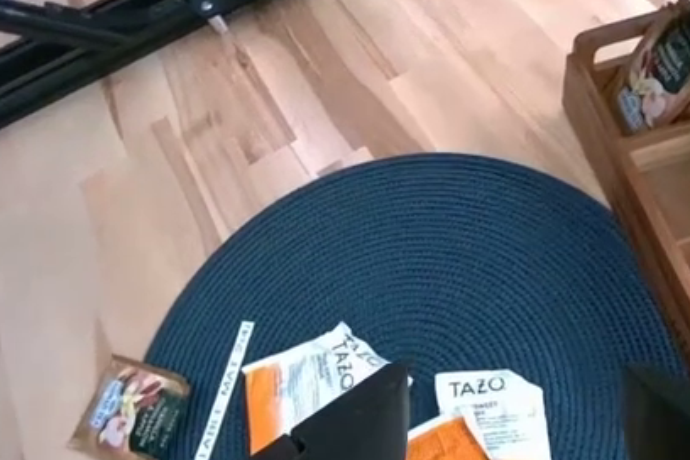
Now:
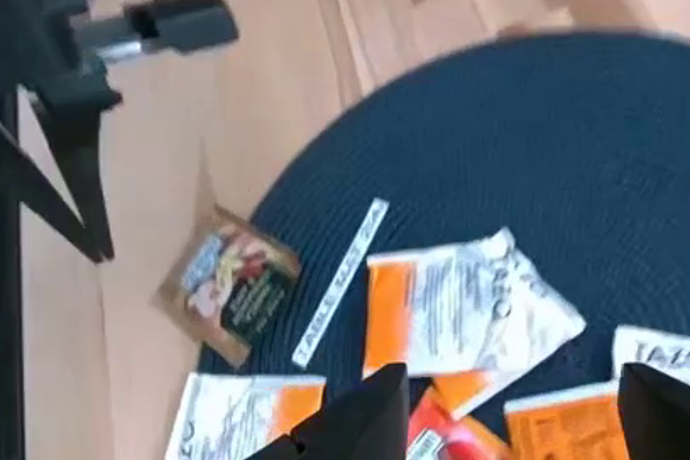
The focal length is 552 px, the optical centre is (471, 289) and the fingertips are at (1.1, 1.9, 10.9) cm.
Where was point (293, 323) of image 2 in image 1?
[190, 434]
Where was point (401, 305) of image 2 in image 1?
[272, 397]
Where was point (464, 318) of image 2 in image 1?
[320, 396]
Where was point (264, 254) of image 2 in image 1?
[159, 384]
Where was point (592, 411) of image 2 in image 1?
[427, 441]
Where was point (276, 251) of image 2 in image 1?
[168, 379]
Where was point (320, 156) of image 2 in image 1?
[192, 298]
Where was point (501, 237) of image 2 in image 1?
[340, 329]
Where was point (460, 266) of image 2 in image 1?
[313, 357]
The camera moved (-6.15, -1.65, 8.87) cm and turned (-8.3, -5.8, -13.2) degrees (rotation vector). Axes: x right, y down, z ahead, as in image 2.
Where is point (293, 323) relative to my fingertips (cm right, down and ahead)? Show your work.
In image 1: (190, 434)
Lens distortion: small
Without the rotation = (190, 434) rotated by (8.3, 5.8, 13.2) degrees = (246, 290)
Disparity in x = 246 - 293 = -47 px
Pixels from centre = 246 - 471 = -225 px
Depth = (focal length * move right - pixels from centre * move ahead) / disparity = (552 * (-6.15) - (-225) * 8.87) / (-47) = (-3394.8 - (-1995.75)) / (-47) = -1399.05 / (-47) = 29.8 cm
Right of the camera = (x - centre x) * depth / focal length = (293 - 471) * 29.8 / 552 = -9.6 cm
Down from the camera = (y - centre y) * depth / focal length = (323 - 289) * 29.8 / 552 = 1.8 cm
From the fingertips = (right, down, depth) - fingertips = (-9.6, 1.8, 29.8) - (1.1, 1.9, 10.9) = (-10.7, -0.1, 18.9) cm
Between the fingers? no
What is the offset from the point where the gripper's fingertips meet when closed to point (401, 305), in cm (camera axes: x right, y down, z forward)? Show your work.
In image 1: (272, 397)
Lens distortion: small
Without the rotation = (272, 397) rotated by (8.3, 5.8, 13.2) degrees = (325, 275)
Disparity in x = 325 - 401 = -76 px
Pixels from centre = 325 - 471 = -146 px
Depth = (focal length * move right - pixels from centre * move ahead) / disparity = (552 * (-6.15) - (-146) * 8.87) / (-76) = (-3394.8 - (-1295.02)) / (-76) = -2099.78 / (-76) = 27.6 cm
Right of the camera = (x - centre x) * depth / focal length = (401 - 471) * 27.6 / 552 = -3.5 cm
Down from the camera = (y - centre y) * depth / focal length = (305 - 289) * 27.6 / 552 = 0.8 cm
From the fingertips = (right, down, depth) - fingertips = (-3.5, 0.8, 27.6) - (1.1, 1.9, 10.9) = (-4.6, -1.1, 16.7) cm
Between the fingers? no
